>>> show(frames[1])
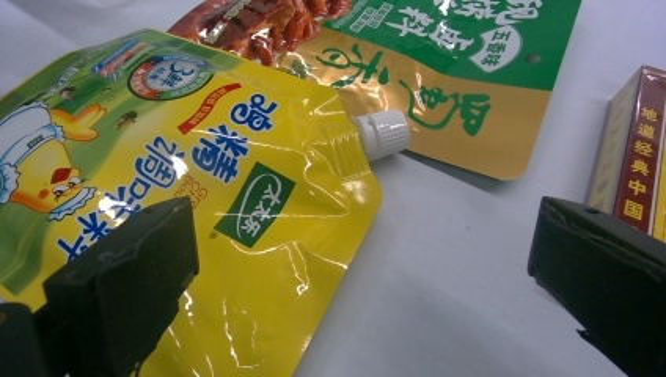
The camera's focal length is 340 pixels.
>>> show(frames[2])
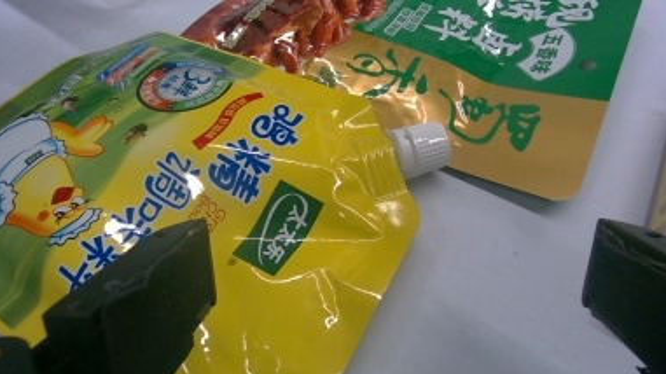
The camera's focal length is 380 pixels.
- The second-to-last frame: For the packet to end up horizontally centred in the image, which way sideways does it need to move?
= right
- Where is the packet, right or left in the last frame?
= left
